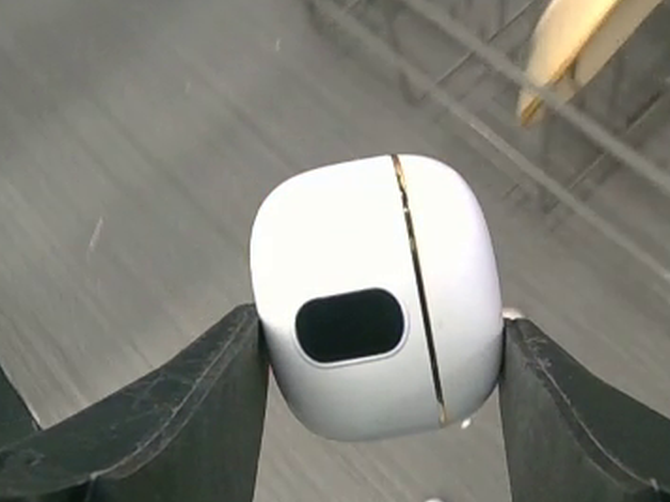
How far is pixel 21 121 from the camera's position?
0.57 m

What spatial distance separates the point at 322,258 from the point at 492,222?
343 millimetres

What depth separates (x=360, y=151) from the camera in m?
0.49

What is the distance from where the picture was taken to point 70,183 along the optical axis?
21.07 inches

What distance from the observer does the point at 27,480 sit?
64mm

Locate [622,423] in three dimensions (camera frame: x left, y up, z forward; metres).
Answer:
(-0.034, -0.021, 0.086)

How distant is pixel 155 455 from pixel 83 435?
0.47 inches

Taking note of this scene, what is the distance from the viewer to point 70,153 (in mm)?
545

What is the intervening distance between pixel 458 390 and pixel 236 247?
1.202 ft

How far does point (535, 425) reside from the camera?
101mm

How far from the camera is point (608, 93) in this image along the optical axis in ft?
1.52

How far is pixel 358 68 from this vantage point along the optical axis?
520 millimetres

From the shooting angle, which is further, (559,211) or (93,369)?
(93,369)

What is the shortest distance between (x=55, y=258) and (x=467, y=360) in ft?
1.44

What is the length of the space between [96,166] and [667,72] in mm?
394

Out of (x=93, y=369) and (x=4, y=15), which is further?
(x=4, y=15)

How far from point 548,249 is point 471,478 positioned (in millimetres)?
143

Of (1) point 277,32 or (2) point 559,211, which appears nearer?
(2) point 559,211

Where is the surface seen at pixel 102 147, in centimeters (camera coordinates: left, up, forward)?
(16.5, 7.4, 54.2)

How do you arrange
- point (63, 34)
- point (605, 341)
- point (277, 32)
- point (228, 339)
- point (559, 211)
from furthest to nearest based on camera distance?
point (63, 34) > point (277, 32) > point (559, 211) > point (605, 341) > point (228, 339)

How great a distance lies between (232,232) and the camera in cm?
49.2

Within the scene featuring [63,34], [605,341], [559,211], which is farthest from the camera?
[63,34]

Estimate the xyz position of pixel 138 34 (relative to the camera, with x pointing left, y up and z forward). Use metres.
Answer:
(0.149, 0.166, 0.575)
